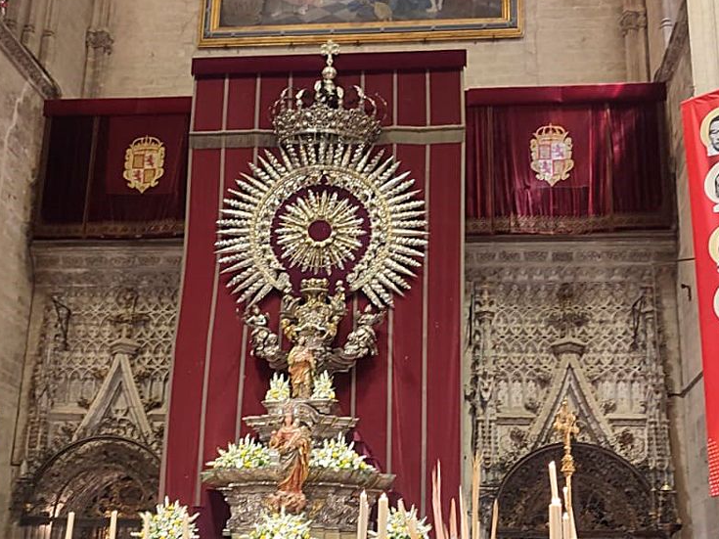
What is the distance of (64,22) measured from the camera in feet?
46.5

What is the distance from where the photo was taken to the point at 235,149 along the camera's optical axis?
1191 cm

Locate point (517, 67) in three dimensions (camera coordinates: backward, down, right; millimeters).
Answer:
(-14434, -2793, 2188)

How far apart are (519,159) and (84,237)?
5.55 m

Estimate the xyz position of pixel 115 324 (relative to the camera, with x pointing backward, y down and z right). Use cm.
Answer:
(-1304, 70, -313)

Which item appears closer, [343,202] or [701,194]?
[701,194]

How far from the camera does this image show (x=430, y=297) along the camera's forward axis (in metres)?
11.2

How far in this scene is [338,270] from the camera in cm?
1134

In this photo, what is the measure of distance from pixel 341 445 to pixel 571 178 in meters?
4.76

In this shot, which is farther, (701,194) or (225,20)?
(225,20)

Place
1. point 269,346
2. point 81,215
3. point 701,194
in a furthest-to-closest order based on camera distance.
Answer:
point 81,215
point 269,346
point 701,194

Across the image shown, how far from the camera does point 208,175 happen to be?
38.9ft

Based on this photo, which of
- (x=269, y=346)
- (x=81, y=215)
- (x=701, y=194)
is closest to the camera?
(x=701, y=194)

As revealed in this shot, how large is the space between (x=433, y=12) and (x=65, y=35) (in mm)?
5213

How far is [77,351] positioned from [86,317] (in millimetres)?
465

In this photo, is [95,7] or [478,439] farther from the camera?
[95,7]

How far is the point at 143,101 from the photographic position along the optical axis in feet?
43.9

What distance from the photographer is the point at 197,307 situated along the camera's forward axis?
11289 mm

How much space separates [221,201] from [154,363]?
8.21 ft

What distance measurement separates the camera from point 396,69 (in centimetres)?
1210

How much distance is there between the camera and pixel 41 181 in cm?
1333

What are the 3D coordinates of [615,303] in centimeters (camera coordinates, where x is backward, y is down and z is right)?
(-1267, 41, 309)

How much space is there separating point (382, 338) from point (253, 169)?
8.15 feet
